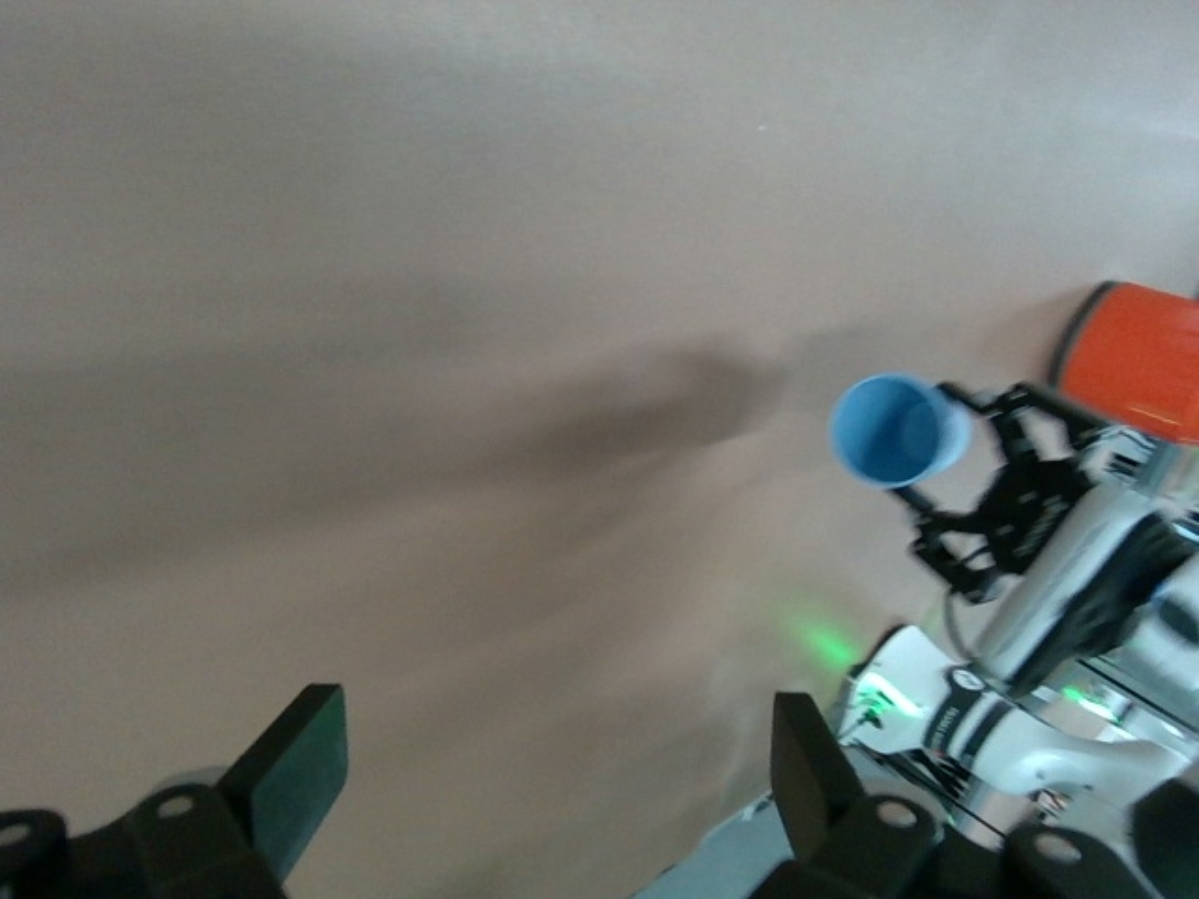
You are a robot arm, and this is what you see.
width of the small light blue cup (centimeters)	8.3
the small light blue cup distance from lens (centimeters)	51.9
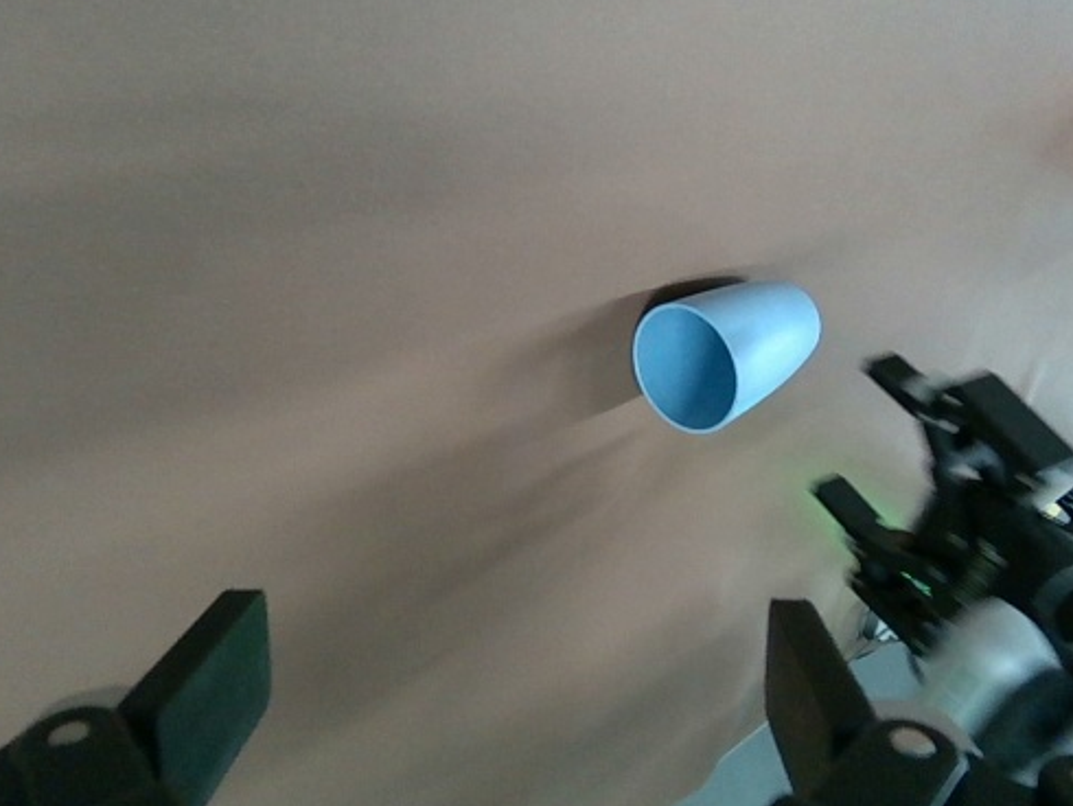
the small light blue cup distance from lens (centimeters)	51.8
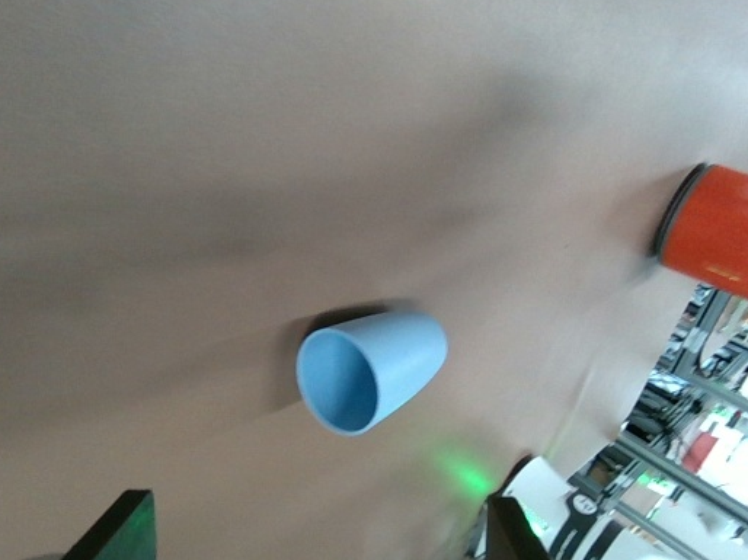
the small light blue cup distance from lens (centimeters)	42.5
